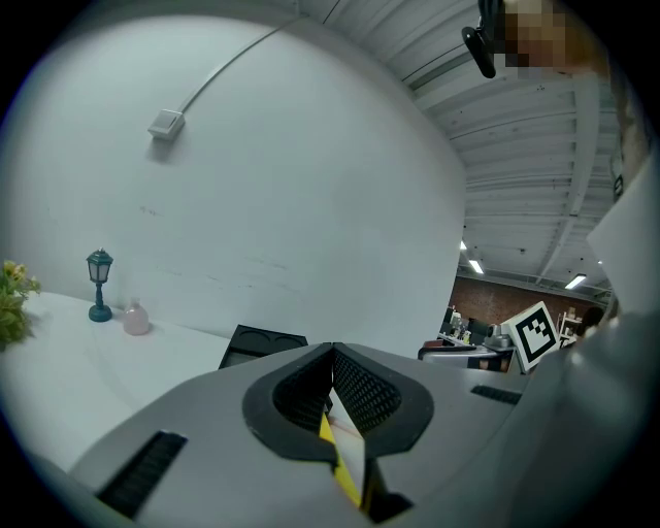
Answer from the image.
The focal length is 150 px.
Q1. Of the two, the surface at [286, 270] and the surface at [229, 273], which one is farther back?
A1. The surface at [286, 270].

Q2. Compute the norm of the vector from the surface at [237, 237] to the surface at [286, 270].
A2. About 18.4 cm.

Q3. The surface at [472, 309] — depth?
A3. About 401.7 cm.

Q4. Of the surface at [366, 126] and the surface at [237, 237], which sits deeper in the scene?
A4. The surface at [366, 126].

